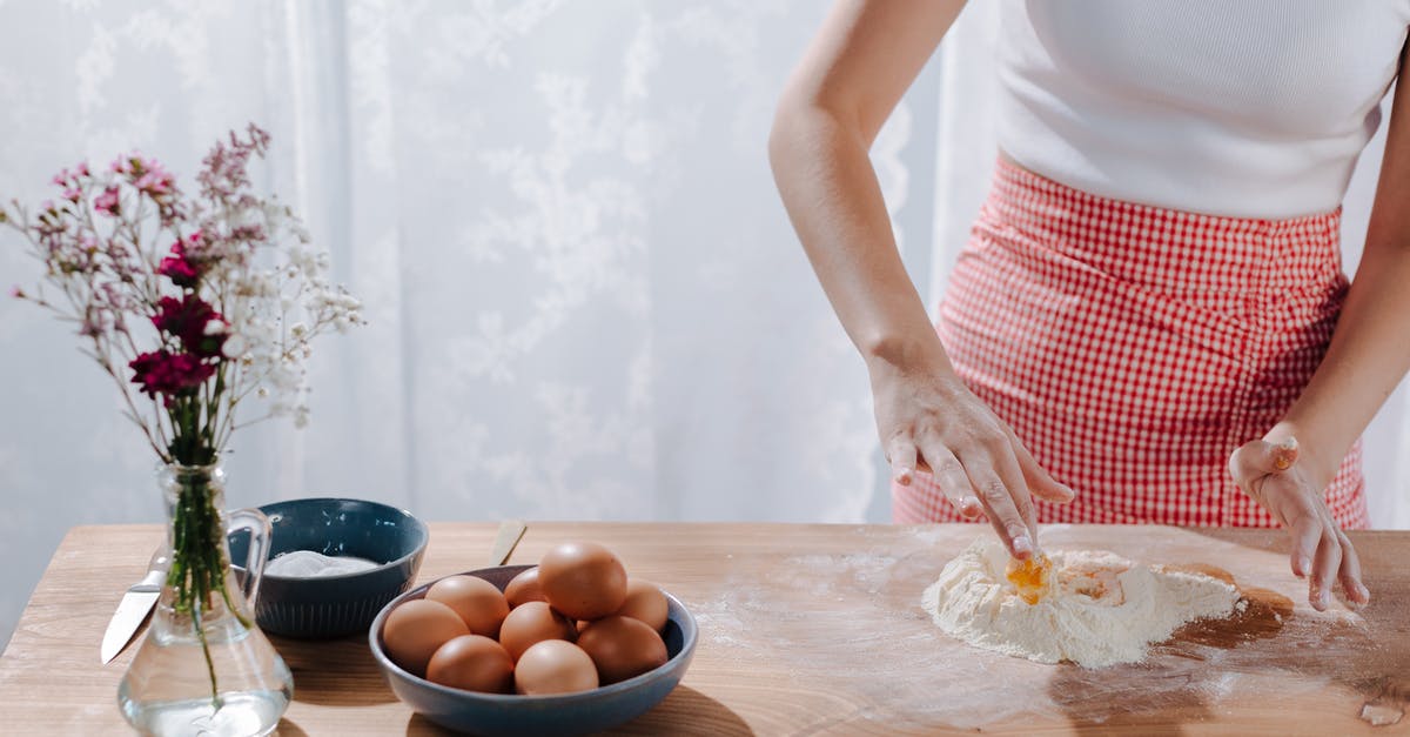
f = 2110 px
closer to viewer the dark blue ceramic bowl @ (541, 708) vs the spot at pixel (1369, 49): The dark blue ceramic bowl @ (541, 708).
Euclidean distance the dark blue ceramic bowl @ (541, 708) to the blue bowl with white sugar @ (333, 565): 26 cm.
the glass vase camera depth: 131 cm.
